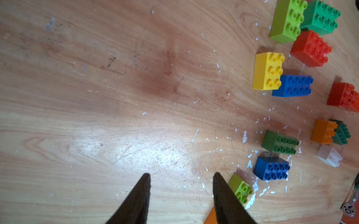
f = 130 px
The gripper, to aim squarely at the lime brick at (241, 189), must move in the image down.
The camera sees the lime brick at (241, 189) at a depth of 20.2 cm.
